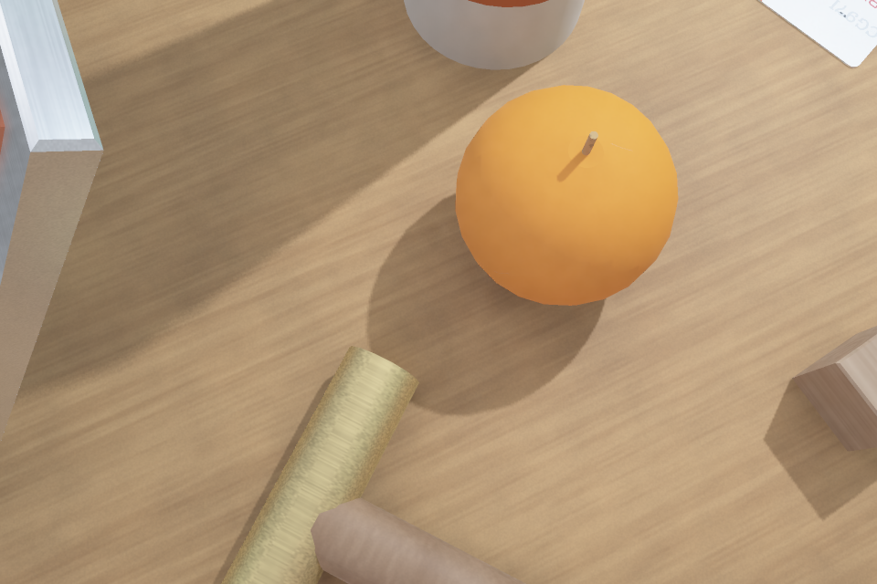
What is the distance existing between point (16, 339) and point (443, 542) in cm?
15.1

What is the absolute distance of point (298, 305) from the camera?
27.8cm

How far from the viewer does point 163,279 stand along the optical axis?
0.279m

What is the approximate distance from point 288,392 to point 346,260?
0.053 m

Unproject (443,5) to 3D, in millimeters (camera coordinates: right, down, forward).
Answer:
(2, -106, 280)

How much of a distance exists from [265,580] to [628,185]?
0.526 ft

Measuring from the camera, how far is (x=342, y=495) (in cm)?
23.7

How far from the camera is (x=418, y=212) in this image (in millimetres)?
289

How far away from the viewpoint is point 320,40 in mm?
309

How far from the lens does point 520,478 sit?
0.263m

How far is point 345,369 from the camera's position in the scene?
0.249 metres

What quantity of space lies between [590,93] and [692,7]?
118 millimetres

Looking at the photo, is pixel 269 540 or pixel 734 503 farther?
pixel 734 503

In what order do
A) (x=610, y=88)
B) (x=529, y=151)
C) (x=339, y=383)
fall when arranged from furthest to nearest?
1. (x=610, y=88)
2. (x=339, y=383)
3. (x=529, y=151)

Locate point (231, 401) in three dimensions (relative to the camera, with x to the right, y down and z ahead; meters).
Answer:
(-0.073, 0.039, 0.267)

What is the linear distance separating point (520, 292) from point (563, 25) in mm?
117

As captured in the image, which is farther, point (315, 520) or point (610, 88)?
point (610, 88)

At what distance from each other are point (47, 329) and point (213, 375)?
6.3 centimetres

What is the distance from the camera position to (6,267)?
10.8cm

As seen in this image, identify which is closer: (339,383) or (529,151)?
(529,151)

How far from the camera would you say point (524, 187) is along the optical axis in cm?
22.5

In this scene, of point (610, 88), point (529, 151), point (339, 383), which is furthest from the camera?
point (610, 88)

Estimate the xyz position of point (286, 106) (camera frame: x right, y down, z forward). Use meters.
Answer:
(-0.061, -0.074, 0.300)
